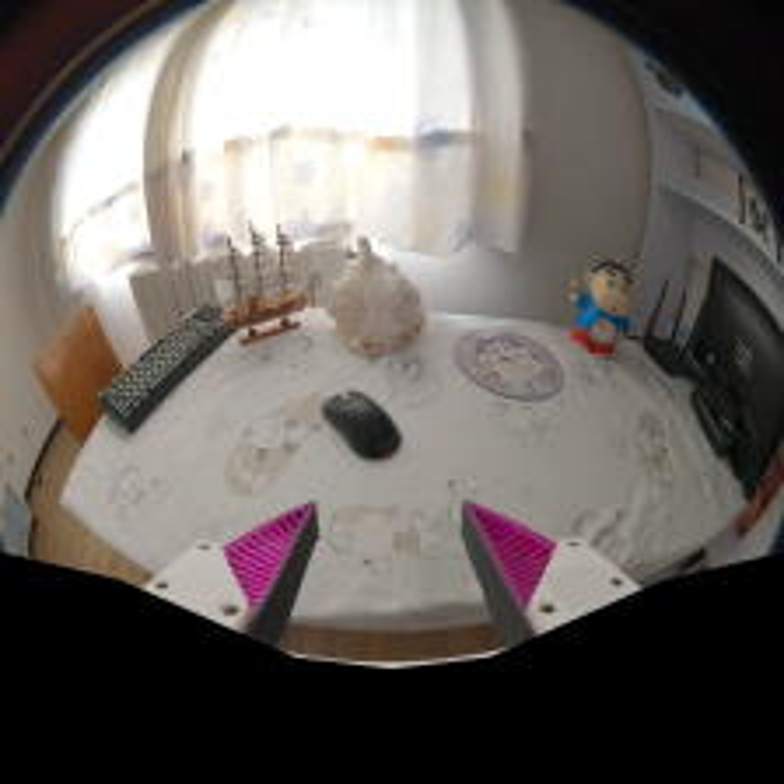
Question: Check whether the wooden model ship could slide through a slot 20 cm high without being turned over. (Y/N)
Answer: Y

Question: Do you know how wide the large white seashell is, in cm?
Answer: 17.8

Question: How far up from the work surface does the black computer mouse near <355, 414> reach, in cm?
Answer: 2.6

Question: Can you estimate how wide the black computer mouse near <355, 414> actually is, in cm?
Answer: 6.0

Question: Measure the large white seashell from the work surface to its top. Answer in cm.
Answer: 13.6

